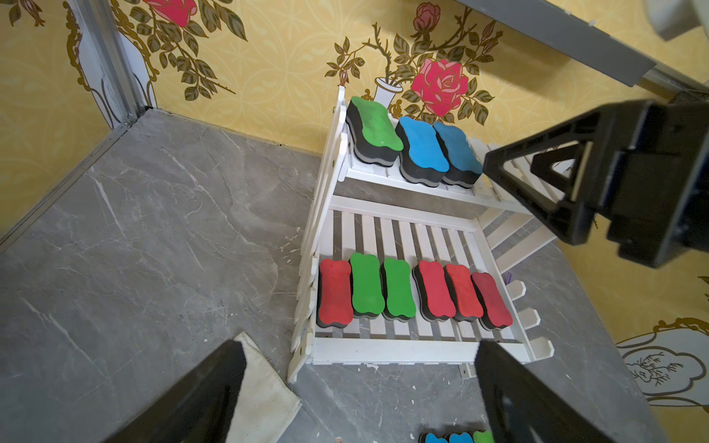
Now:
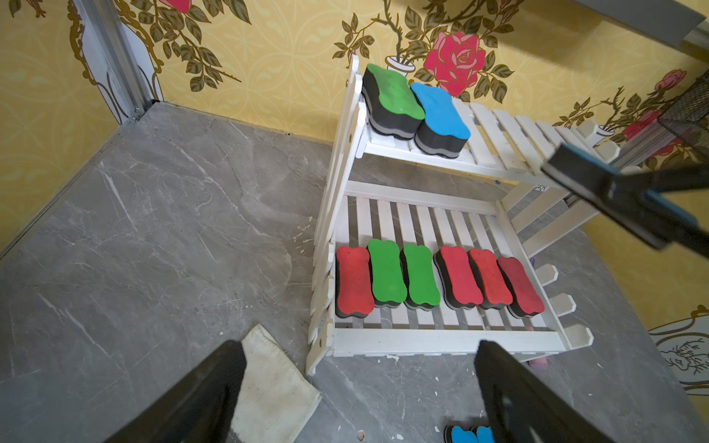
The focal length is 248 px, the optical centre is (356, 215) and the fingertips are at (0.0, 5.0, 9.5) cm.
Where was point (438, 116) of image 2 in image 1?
[422, 150]
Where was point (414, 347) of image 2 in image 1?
[389, 356]
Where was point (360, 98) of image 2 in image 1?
[344, 127]
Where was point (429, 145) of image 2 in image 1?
[412, 175]
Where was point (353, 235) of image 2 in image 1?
[338, 247]
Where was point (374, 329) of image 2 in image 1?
[353, 339]
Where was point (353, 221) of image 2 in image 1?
[338, 234]
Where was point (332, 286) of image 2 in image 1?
[314, 297]
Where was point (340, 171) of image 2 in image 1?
[325, 190]
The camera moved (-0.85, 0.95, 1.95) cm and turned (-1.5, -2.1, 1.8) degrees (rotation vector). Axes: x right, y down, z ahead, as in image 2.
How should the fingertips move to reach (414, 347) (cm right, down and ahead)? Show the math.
Match in image 1: (389, 356)
Lens distortion: small
Without the rotation = (389, 356) rotated by (1.5, 2.1, -1.8) degrees = (402, 347)
Disparity in x = 402 - 414 = -12 px
Pixels from centre = 402 - 356 = 46 px
Depth = (focal length * move right - pixels from centre * move ahead) / disparity = (248 * (-0.85) - 46 * 1.95) / (-12) = (-210.8 - 89.7) / (-12) = -300.5 / (-12) = 25.0 cm
Right of the camera: about 5.9 cm
Down from the camera: about 12.5 cm
Offset = (right, down, depth) - fingertips = (5.9, 12.5, 25.0) - (0.0, 5.0, 9.5) = (5.9, 7.5, 15.5) cm
Would closing now pinch that exact spot? no
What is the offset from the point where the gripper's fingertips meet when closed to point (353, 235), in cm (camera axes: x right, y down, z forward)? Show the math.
Match in image 1: (338, 247)
Lens distortion: small
Without the rotation = (338, 247) rotated by (1.5, 2.1, -1.8) degrees = (348, 241)
Disparity in y = 241 - 235 = 6 px, too small to triangulate
Depth: about 31.6 cm
Right of the camera = (x - centre x) * depth / focal length = (353 - 356) * 31.6 / 248 = -0.4 cm
Down from the camera = (y - centre y) * depth / focal length = (235 - 215) * 31.6 / 248 = 2.5 cm
Offset = (right, down, depth) - fingertips = (-0.4, 2.5, 31.6) - (0.0, 5.0, 9.5) = (-0.4, -2.5, 22.1) cm
Would closing now pinch that exact spot? no
